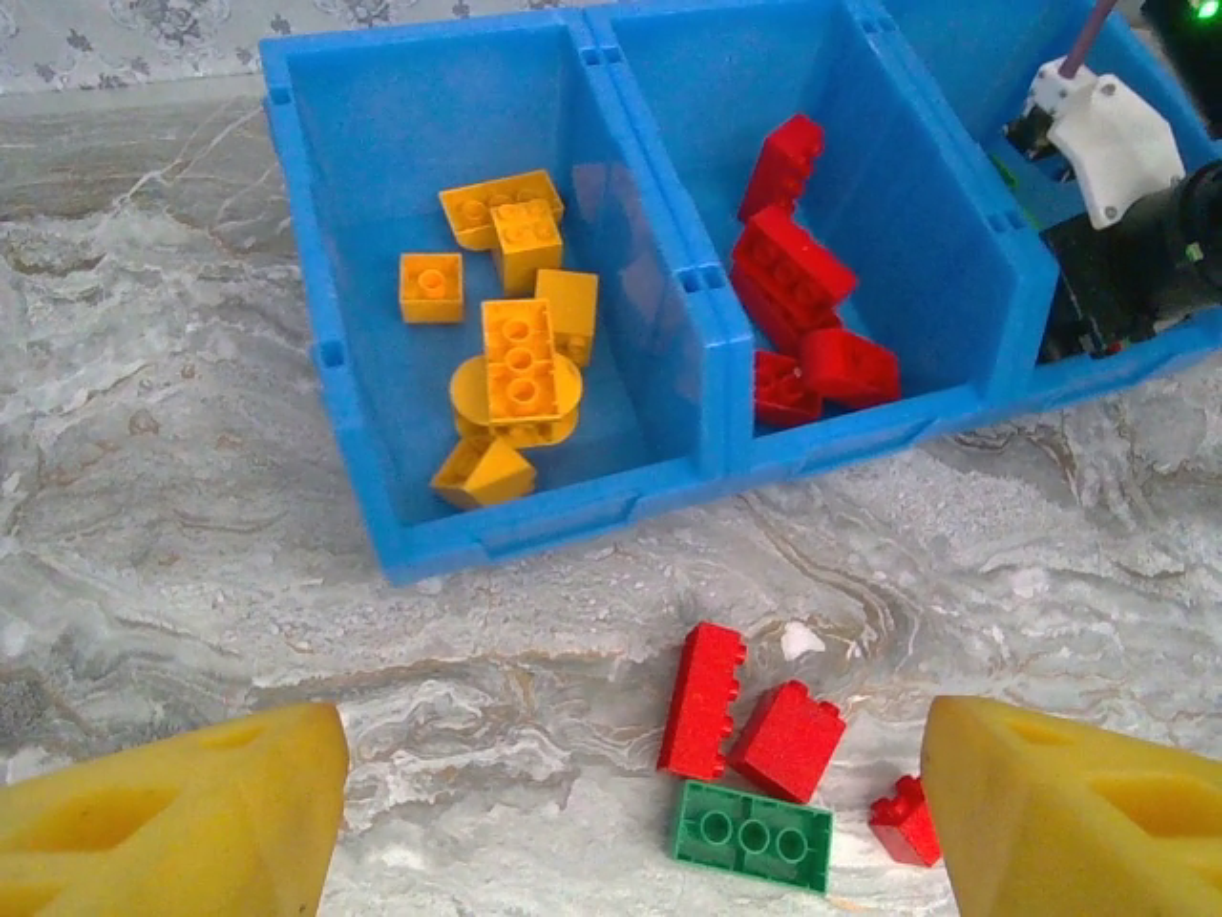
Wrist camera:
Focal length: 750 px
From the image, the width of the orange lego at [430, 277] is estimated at 3 centimetres.
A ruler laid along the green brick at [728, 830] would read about 6 centimetres.
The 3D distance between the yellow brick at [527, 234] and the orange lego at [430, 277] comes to 6 centimetres.
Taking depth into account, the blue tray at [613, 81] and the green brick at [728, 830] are 33 centimetres apart.
